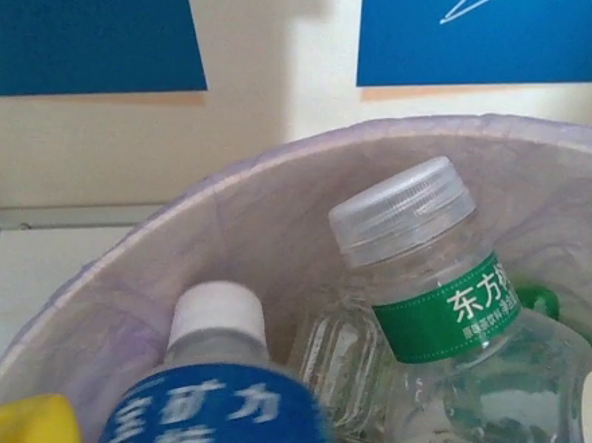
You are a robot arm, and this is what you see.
[request] To move the bottle at column 501, row 394 toward the middle of the image, do I slide it right or left?
[reply] left
[request] After mirroring the image left-to-right, on which side of the gripper, left or right, would the bottle at column 501, row 394 sit?
[reply] left
